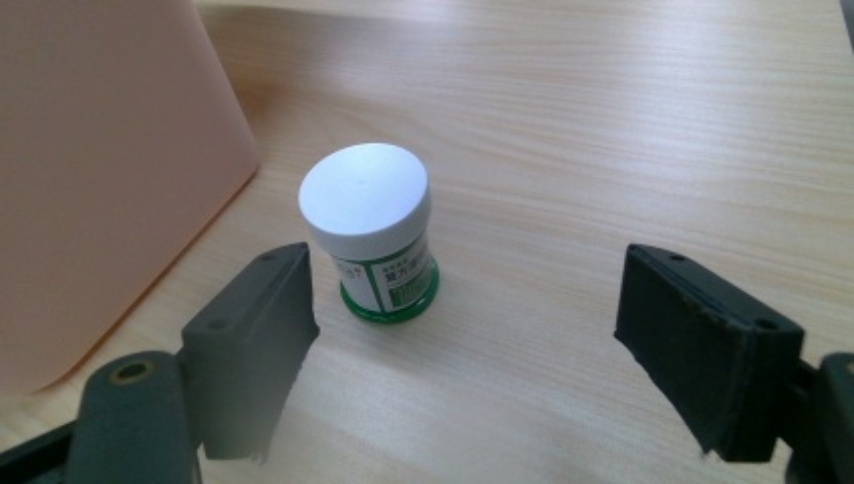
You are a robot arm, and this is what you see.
The breadth of the small jar is about 0.03 meters.
The camera's distance to the small jar comes out to 0.13 meters.
The actual length of the small jar is close to 0.06 meters.
